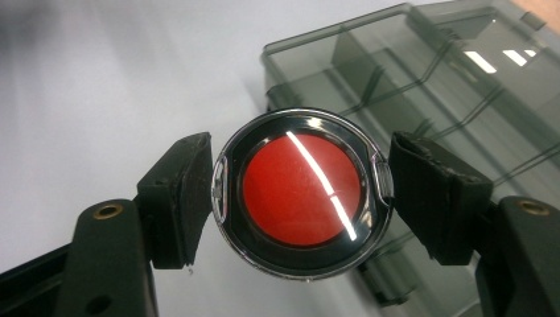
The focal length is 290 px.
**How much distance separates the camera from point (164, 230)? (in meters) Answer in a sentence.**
The depth of point (164, 230) is 0.071 meters.

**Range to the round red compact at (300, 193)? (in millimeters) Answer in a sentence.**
From where the picture was taken, the round red compact at (300, 193) is about 85 millimeters away.

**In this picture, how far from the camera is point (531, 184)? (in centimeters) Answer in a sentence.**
From where the picture was taken, point (531, 184) is about 19.0 centimeters away.

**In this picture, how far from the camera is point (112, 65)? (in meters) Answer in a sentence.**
Looking through the camera, point (112, 65) is about 0.235 meters away.

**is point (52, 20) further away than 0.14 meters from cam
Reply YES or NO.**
YES.

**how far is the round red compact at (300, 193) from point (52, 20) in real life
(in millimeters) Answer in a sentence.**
From point (52, 20) to the round red compact at (300, 193) it is 306 millimeters.

